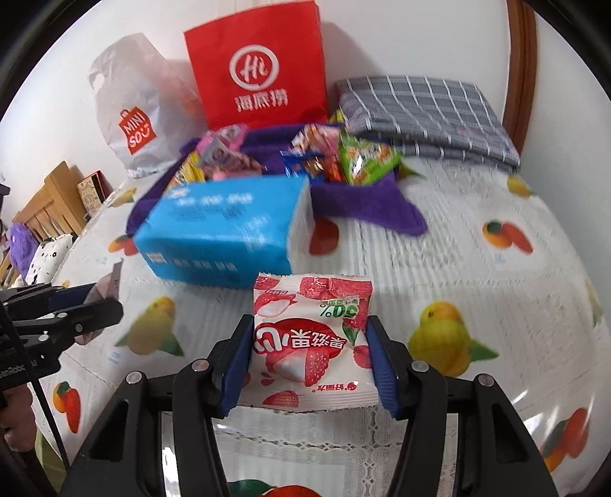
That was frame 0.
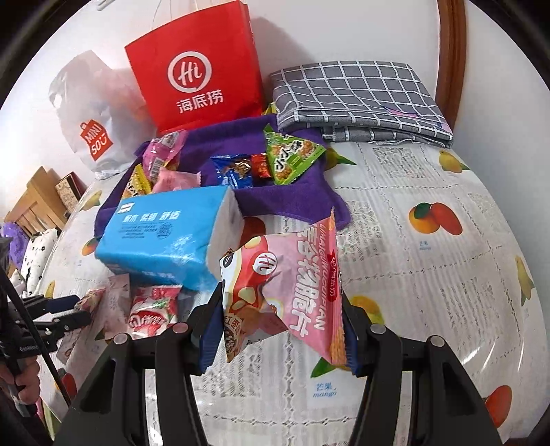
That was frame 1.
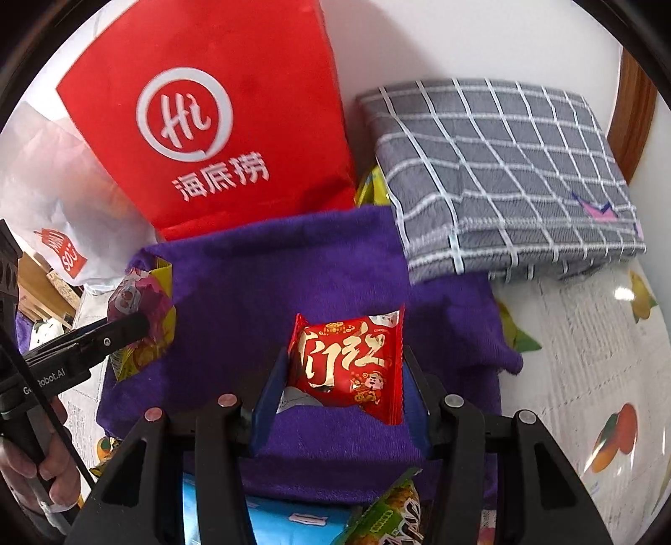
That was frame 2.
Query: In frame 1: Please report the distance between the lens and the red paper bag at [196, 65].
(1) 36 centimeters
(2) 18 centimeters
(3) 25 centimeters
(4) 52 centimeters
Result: (3) 25 centimeters
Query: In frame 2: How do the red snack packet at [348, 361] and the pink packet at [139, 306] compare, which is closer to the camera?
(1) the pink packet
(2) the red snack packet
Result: (2) the red snack packet
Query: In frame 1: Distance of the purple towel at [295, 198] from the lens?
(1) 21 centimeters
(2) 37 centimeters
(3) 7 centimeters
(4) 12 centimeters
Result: (1) 21 centimeters
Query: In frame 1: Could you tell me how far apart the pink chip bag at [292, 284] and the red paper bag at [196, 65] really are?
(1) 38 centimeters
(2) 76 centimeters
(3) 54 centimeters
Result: (1) 38 centimeters
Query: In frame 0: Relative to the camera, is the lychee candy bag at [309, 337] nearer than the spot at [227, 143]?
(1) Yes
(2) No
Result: (1) Yes
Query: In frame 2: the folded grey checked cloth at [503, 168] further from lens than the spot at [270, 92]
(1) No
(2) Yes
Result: (2) Yes
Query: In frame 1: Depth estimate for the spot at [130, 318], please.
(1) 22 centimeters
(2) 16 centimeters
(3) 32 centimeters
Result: (2) 16 centimeters
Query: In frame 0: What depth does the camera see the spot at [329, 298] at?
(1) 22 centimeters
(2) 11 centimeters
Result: (2) 11 centimeters
